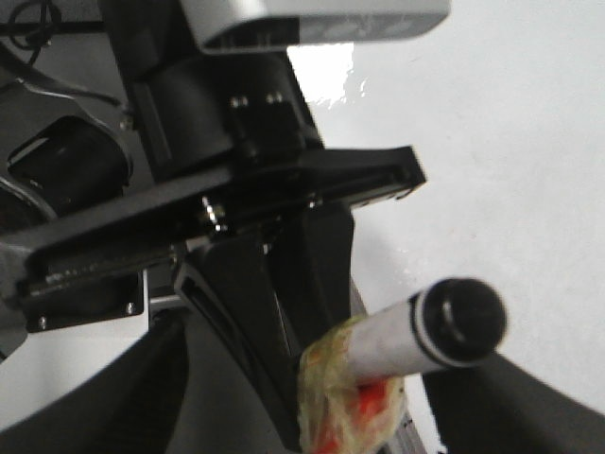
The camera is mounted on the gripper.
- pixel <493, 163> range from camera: 304 mm
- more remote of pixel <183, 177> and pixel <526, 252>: pixel <526, 252>
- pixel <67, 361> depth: 375 mm
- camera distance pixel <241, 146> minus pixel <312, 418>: 22 mm
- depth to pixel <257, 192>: 154 mm
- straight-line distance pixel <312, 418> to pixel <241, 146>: 79 mm
